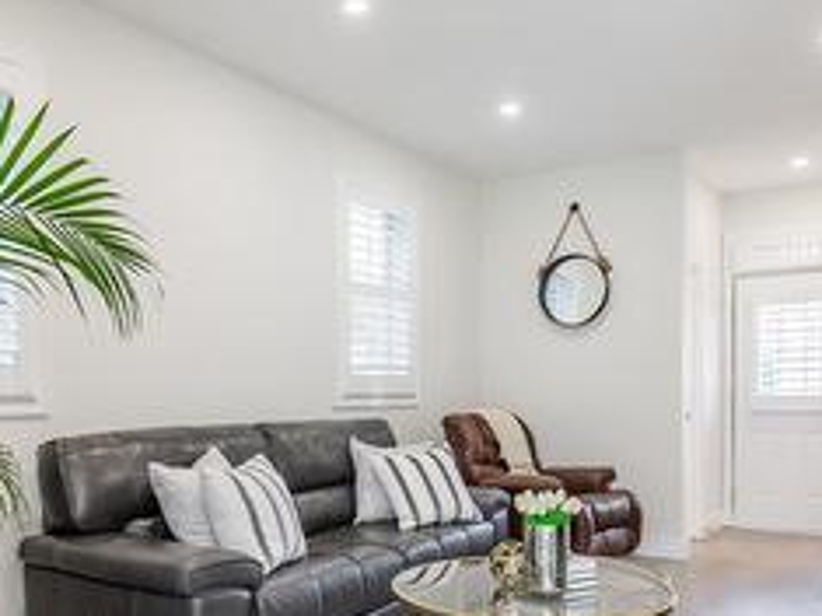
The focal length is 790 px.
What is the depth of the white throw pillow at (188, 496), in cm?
294.1
